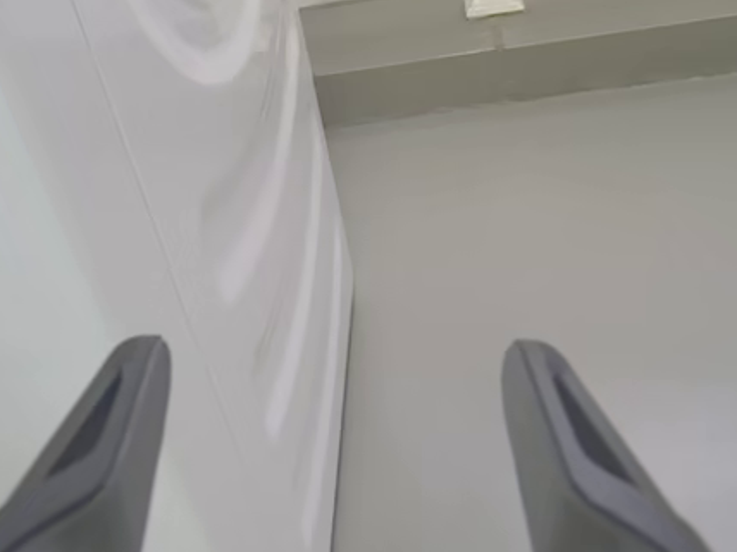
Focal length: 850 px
Along the viewing direction, how far away is pixel column 388, row 198? I need it in inches.
Answer:
38.0 inches.
How far from the camera would you say pixel column 515, row 303 is? I need it in inches.
Answer:
31.0 inches.
which one is more distant pixel column 238, row 128 or pixel column 38, row 31
Answer:
Pixel column 238, row 128.
Tell me the distance between pixel column 238, row 128 and pixel column 388, row 198. I need it in inches.
Answer:
20.1 inches.
Depth estimate for pixel column 519, row 50, please. I need it in inches.
Answer:
41.9 inches.
